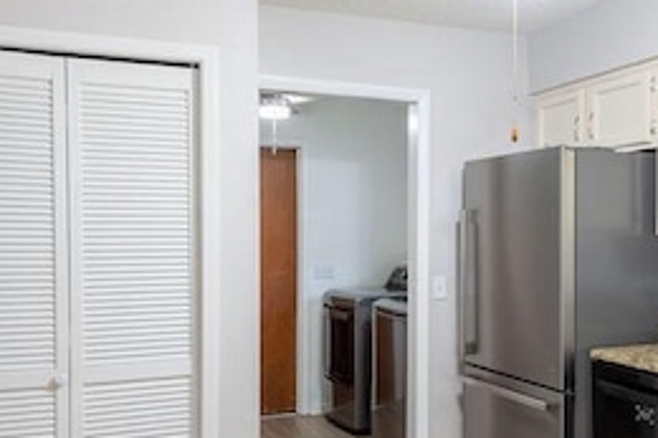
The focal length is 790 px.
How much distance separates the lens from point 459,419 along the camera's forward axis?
13.2 feet

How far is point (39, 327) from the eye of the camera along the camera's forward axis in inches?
115

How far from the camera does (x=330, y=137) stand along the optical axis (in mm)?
6323

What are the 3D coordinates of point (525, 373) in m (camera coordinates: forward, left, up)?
(3.36, -0.87, -0.68)

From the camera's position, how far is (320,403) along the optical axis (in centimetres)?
620

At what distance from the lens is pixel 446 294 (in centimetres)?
405

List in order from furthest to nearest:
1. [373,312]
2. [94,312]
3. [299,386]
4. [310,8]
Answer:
[299,386] → [373,312] → [310,8] → [94,312]

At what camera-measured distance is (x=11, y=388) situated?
2872 mm

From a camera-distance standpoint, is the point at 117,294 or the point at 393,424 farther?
the point at 393,424

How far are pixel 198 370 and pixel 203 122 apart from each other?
36.7 inches

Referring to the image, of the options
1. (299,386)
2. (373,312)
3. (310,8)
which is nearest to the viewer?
(310,8)

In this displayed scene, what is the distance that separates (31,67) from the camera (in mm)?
2969

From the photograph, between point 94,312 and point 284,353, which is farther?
point 284,353

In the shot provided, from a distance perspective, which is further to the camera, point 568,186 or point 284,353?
point 284,353

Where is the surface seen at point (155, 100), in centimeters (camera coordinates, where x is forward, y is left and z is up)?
(309, 61, 42)

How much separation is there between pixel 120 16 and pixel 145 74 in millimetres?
215

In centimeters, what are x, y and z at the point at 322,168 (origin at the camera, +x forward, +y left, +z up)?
(629, 2, 37)

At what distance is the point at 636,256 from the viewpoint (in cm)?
327

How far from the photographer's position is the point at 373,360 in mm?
5216

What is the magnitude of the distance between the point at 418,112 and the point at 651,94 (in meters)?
1.19

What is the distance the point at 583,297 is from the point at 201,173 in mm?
1597

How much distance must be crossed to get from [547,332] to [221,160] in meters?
1.49

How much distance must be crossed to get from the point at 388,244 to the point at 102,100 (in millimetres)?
3706
